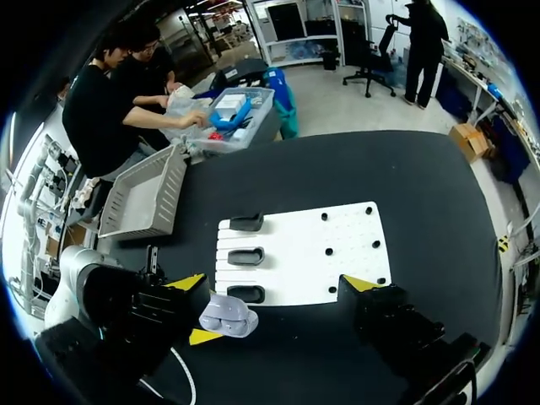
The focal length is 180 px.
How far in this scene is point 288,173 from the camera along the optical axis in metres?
0.36

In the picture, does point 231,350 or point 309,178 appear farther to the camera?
point 309,178

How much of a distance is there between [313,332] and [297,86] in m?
2.48

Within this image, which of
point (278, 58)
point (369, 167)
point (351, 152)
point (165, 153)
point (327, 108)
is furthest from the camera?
point (278, 58)

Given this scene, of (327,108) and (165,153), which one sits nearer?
(165,153)

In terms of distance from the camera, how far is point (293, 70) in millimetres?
2177

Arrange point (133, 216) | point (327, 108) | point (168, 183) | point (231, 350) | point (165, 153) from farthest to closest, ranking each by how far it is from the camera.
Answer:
point (327, 108) > point (133, 216) > point (165, 153) > point (168, 183) > point (231, 350)

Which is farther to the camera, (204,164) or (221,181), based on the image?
(204,164)

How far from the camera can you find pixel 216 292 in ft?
0.94

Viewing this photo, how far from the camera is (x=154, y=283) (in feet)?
0.48

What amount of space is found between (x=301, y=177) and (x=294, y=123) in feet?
3.53

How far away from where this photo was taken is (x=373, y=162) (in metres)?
0.33

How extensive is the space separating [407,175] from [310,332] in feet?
1.17

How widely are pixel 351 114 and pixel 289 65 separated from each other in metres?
1.87

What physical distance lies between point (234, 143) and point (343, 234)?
1.536 ft

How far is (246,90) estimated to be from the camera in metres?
0.65

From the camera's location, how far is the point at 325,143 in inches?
14.86

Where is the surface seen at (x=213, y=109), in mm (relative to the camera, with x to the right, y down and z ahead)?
(-256, -440, 641)

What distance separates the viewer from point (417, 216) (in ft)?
0.84

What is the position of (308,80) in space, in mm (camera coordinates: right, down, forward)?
(474, -1802, 1923)

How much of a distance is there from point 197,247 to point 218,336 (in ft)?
0.80

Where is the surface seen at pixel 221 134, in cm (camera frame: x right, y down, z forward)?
(-20.3, -30.1, 62.5)

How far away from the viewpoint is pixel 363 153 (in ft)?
1.12
